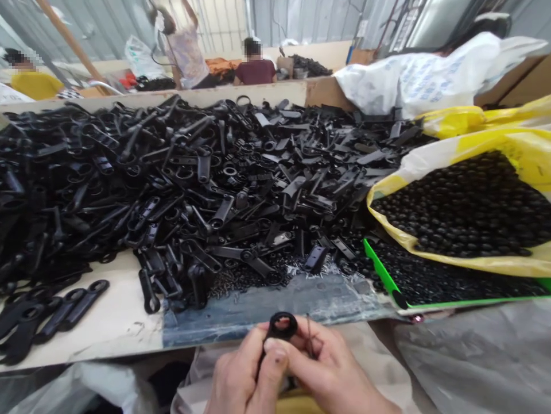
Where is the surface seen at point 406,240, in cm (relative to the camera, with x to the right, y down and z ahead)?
(22.8, 7.8, 34.0)

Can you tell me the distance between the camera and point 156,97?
0.41 metres

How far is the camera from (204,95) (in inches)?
17.09

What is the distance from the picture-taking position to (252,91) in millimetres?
444

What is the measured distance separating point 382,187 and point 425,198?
113mm

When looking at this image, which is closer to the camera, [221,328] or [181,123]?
[221,328]

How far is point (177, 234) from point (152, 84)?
8.177 ft

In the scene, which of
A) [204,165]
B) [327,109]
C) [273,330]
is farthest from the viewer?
[327,109]

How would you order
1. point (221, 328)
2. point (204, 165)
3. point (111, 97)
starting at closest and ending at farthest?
point (221, 328)
point (204, 165)
point (111, 97)

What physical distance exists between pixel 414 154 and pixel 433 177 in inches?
4.95

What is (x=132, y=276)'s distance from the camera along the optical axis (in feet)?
1.08

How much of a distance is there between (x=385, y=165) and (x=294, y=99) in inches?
13.14

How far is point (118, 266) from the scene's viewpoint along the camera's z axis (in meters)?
0.35

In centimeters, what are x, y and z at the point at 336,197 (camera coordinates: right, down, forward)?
(11.0, -2.3, 34.4)

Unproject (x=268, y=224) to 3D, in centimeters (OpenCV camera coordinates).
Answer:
(-1.7, 4.7, 36.7)

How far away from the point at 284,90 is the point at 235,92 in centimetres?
12.4

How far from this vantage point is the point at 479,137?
289 mm

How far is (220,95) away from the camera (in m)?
0.43

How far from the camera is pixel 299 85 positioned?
0.46m

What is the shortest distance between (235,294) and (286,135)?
461mm

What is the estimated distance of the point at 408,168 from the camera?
331 millimetres

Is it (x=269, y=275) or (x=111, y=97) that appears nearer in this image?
(x=269, y=275)

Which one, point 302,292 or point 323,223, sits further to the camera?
point 323,223
